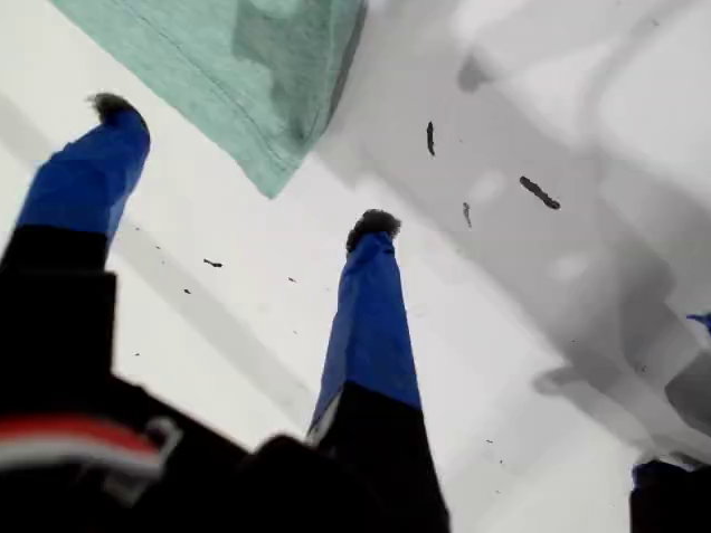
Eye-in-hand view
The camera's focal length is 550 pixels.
Between the spot at [553, 434] and the spot at [655, 327], the lens is nearest to the spot at [655, 327].
Relative to the camera, the spot at [128, 357] sits at a depth of 33.4 centimetres.
Seen from the camera, the spot at [154, 285] lies at a depth of 28.4 centimetres.
